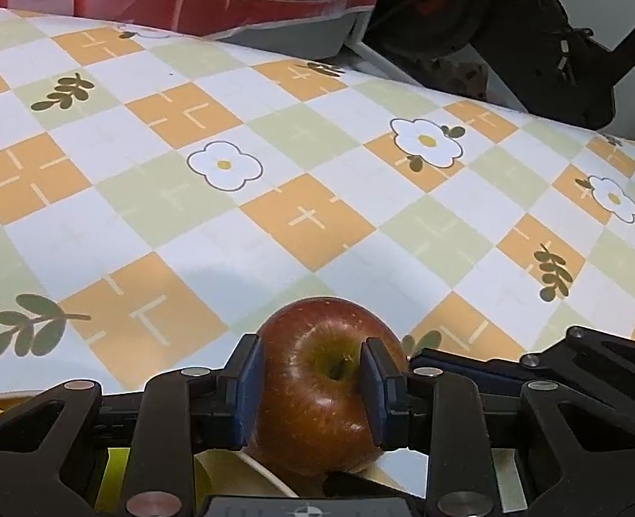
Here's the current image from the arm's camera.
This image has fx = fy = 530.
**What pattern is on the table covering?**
It has a checked pattern of orange, green and white squares decorated with white flowers and leaf sprigs.

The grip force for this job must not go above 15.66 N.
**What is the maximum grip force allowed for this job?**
The maximum grip force allowed is 15.66 N.

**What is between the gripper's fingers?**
A red apple is between the gripper's fingers.

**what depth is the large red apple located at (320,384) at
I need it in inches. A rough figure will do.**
6 inches

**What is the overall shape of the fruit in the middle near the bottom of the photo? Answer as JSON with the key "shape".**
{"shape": "round"}

